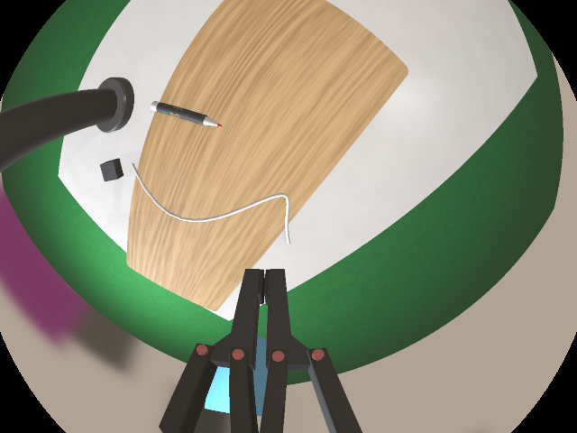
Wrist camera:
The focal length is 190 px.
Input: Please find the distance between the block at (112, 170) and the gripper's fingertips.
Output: 32.5 cm.
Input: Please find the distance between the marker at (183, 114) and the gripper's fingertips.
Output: 22.2 cm.
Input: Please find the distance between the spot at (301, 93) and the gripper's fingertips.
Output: 21.2 cm.
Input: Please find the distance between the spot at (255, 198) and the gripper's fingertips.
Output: 18.5 cm.
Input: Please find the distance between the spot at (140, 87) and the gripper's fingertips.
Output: 31.0 cm.
